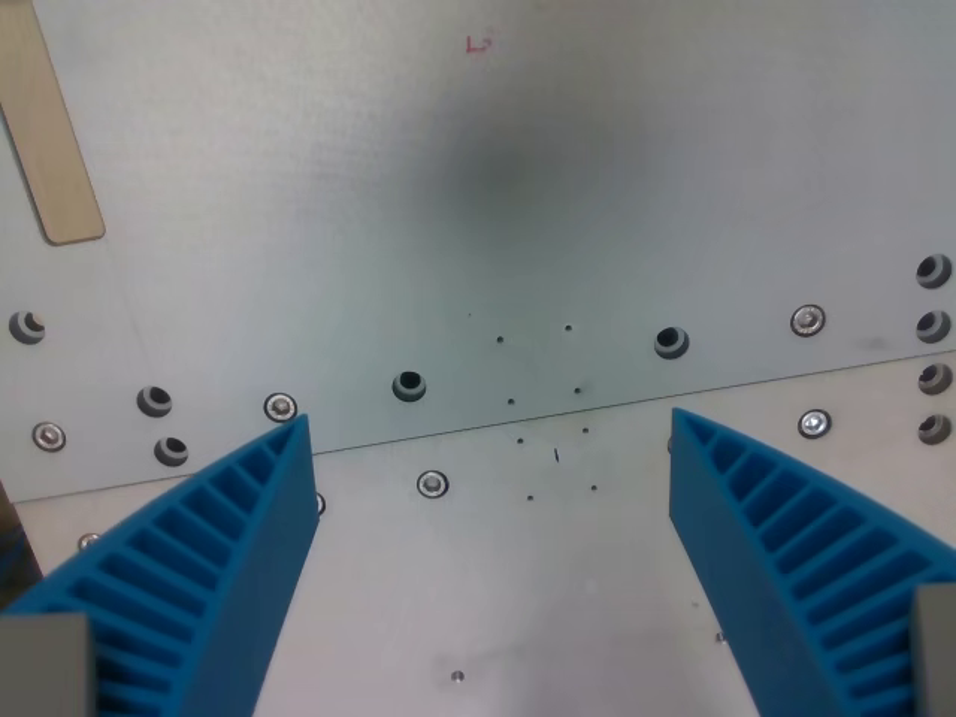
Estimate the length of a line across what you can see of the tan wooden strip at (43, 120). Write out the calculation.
Real size ≈ 2.8 cm
Edge pixels: (11, 131), (66, 113)
Apparent size = √((66 - 11)² + (131 - 113)²) = 58 px
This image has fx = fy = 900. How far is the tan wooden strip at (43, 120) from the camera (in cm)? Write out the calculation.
Depth = focal length · real size / apparent size = 900 · 2.8 / 58 = 43.4 cm
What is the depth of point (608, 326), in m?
0.45
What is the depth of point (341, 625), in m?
0.51
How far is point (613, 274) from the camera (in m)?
0.45
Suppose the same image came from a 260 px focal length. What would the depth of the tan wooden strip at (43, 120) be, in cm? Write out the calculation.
Depth = focal length · real size / apparent size = 260 · 2.8 / 58 = 12.6 cm
